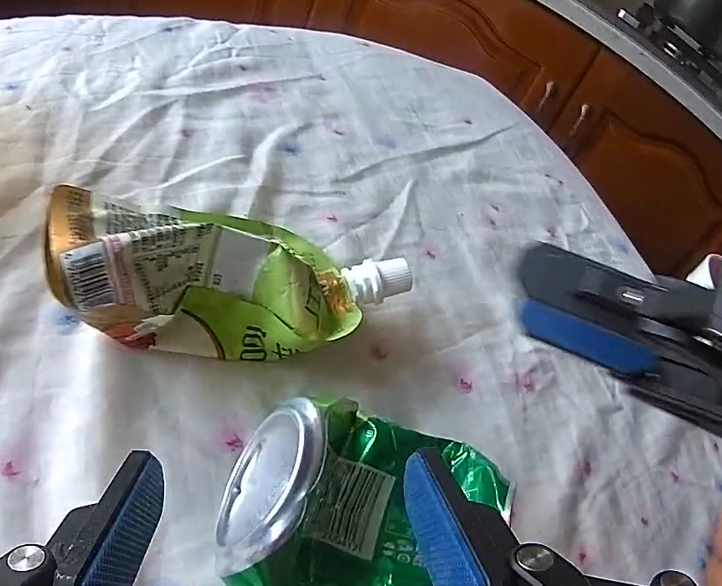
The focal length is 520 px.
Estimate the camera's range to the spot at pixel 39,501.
About 0.124m from the camera.

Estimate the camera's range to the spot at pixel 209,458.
About 0.157m from the camera.

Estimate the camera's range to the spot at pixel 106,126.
About 0.242m from the camera.

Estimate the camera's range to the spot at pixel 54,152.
About 0.216m from the camera.

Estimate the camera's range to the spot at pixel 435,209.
About 0.300m from the camera.

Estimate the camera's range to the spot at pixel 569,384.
About 0.250m from the camera.

